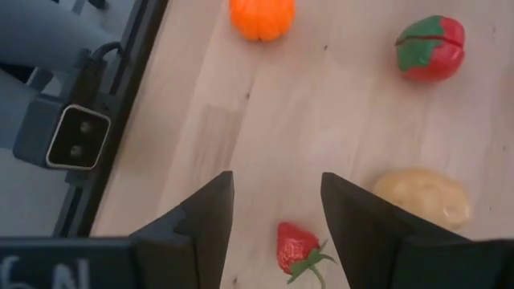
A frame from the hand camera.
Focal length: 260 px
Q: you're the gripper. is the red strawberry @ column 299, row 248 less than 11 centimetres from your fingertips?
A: yes
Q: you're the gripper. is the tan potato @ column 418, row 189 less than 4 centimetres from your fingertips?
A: no
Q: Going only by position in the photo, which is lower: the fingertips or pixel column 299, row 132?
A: the fingertips
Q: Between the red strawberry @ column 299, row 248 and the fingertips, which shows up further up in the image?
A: the fingertips
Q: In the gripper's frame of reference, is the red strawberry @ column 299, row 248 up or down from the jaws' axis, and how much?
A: down by 7.2 centimetres
